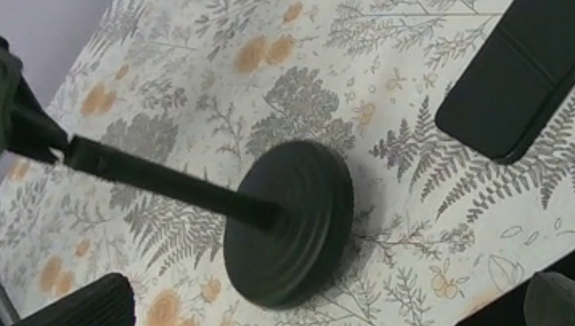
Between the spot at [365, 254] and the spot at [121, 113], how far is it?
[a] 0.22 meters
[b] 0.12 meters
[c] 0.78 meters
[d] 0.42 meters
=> [d] 0.42 meters
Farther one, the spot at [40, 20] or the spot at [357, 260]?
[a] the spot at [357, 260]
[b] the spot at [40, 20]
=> [b] the spot at [40, 20]
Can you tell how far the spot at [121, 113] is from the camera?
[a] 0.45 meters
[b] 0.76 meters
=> [b] 0.76 meters
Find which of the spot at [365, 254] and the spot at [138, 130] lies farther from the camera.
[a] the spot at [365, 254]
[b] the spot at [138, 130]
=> [b] the spot at [138, 130]
